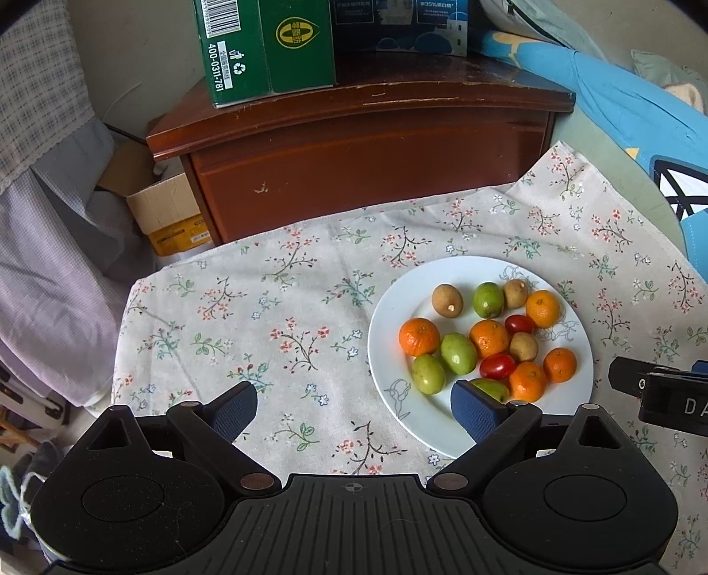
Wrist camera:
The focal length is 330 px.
Can you tell how far point (357,105) is from the camera? Give it in centimetres. Digits only.
26.3

Depth to point (252,248), please. Give it in centimetres. Digits only.
35.9

Depth ordering question: point (323,274) in front of point (168,74) relative to the camera?
yes

Of point (160,110) and point (252,473), which sits deeper in the scene?
point (160,110)

How far is point (420,118) from me, looking through this camera? Give it in centimetres. Digits only.
30.0

